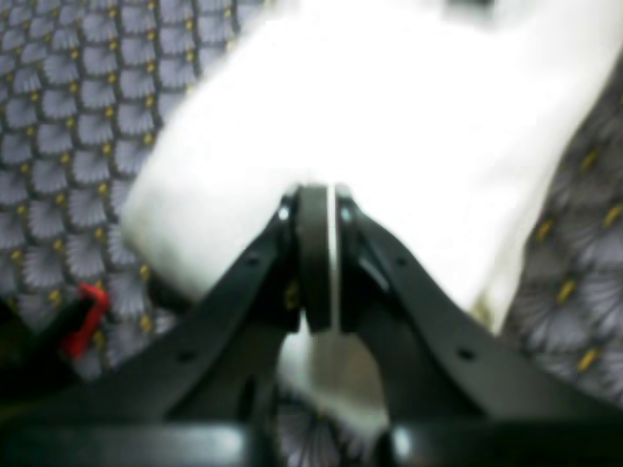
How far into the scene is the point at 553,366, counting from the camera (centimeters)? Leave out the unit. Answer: 14.2
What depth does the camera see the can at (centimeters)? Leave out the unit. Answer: no can in view
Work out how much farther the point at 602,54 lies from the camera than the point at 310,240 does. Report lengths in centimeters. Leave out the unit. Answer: 6.3
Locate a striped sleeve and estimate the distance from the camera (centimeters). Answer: not in view
